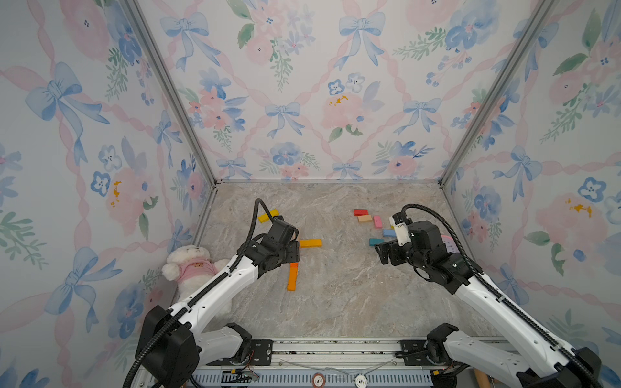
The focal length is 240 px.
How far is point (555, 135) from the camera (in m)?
0.685
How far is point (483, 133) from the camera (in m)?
0.983
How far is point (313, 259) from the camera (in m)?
0.958
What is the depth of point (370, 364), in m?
0.744
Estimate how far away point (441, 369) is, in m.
0.735
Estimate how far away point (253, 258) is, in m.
0.557
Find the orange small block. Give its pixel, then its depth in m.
(292, 281), 0.896 m
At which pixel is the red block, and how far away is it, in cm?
(357, 212), 110.9 cm
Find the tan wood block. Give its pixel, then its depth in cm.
(362, 218), 107.1 cm
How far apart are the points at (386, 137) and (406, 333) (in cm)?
77.3
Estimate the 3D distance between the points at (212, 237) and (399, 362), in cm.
82.8
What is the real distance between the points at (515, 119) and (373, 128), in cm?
48.5
